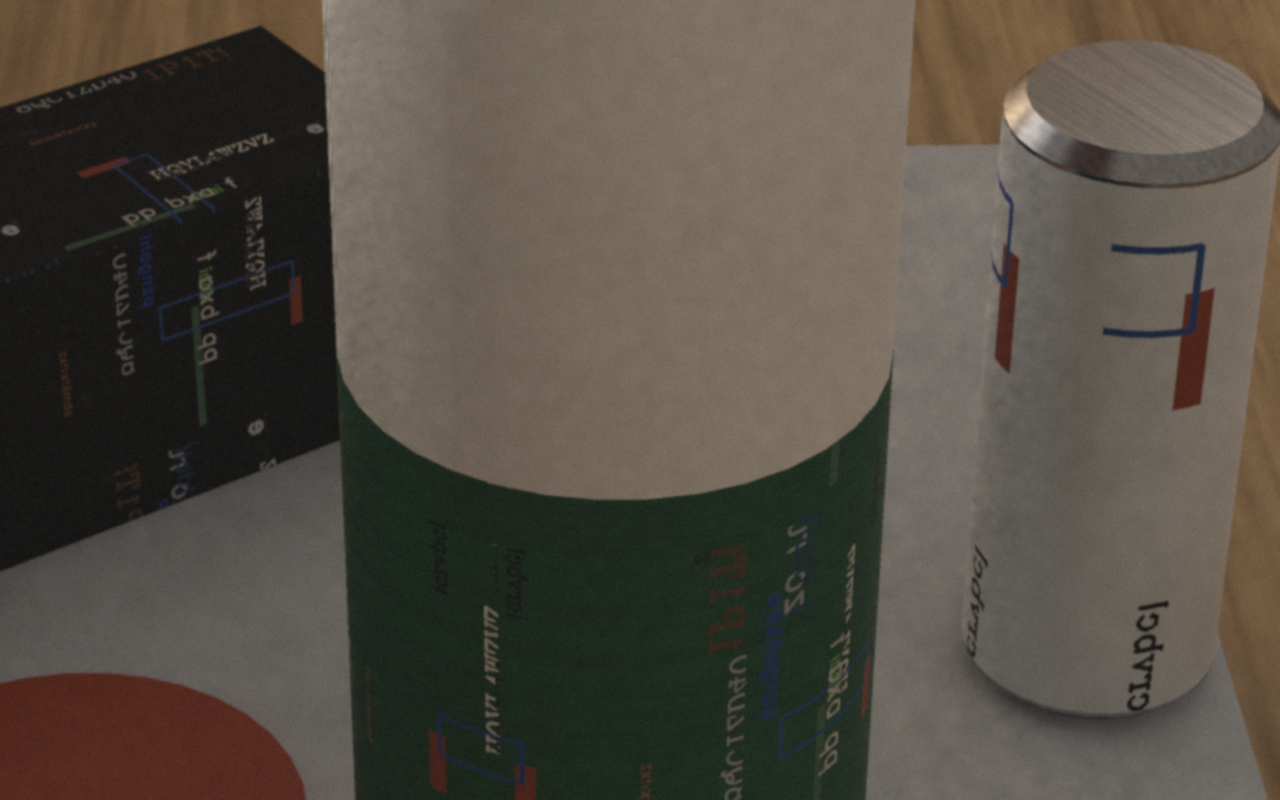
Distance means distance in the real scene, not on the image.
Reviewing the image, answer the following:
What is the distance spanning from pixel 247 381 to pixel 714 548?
0.27m

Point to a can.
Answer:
(1116, 373)

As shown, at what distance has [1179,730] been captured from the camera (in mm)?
725

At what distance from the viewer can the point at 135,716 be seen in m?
0.72

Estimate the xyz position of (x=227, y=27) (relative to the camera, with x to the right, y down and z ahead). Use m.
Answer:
(-0.114, -0.103, 0.979)

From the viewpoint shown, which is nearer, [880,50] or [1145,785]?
[880,50]

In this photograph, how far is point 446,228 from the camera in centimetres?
50.5

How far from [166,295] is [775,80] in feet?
0.96

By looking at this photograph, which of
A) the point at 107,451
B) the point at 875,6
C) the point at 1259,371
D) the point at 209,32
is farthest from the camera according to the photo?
the point at 209,32

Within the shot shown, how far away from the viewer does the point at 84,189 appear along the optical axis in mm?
760

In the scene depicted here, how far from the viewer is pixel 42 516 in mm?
764

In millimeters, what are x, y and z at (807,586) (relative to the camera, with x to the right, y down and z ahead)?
(26, 29, 546)

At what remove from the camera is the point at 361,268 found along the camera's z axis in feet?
1.73

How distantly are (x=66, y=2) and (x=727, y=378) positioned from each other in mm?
518

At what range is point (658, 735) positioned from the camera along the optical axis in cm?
54.8

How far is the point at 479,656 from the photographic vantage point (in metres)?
0.55

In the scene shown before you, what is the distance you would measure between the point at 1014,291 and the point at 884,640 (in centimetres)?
10.1

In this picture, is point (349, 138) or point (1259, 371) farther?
point (1259, 371)
